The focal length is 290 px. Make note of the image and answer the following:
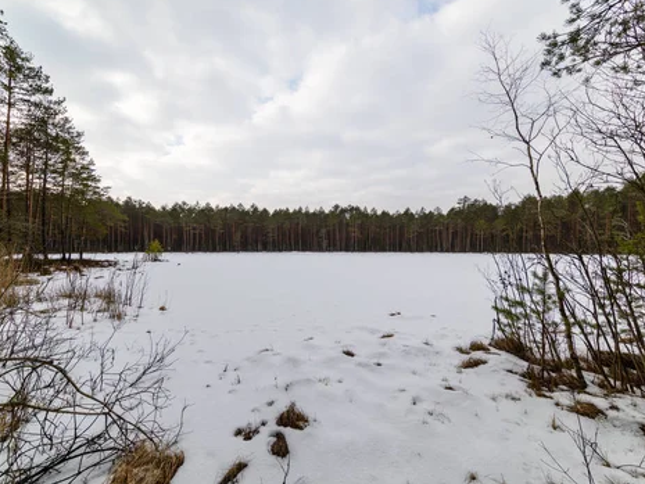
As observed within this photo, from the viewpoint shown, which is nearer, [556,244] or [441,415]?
[441,415]

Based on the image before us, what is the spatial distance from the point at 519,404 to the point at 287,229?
56223 millimetres

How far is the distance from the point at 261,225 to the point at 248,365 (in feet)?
177

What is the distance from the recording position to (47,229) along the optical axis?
17.1m

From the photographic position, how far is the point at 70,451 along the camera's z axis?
1.89 meters

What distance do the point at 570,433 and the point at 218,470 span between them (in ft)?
9.10

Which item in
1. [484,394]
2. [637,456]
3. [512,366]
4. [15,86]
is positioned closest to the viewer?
[637,456]

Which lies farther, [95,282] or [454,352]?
[95,282]

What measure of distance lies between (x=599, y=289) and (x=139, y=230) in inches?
2337

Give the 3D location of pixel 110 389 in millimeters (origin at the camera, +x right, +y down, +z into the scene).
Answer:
(-2282, 1582, 2937)

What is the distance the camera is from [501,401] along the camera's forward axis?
279cm

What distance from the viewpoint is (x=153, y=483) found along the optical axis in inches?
67.5

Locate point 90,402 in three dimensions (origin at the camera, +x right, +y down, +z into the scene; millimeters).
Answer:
(-2217, 1541, 2604)

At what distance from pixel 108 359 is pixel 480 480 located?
4236 millimetres

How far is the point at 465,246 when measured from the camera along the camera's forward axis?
53.6m

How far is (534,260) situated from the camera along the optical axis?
4194mm

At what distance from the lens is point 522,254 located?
4064mm

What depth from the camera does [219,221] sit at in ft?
169

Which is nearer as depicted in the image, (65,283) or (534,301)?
(534,301)

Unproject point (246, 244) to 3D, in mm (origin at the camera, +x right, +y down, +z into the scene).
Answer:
(-15704, 814, 57781)

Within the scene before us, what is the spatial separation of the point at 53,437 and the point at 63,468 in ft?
0.81

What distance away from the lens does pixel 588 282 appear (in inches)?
128

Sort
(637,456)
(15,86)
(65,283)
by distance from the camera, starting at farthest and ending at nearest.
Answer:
(15,86) > (65,283) > (637,456)
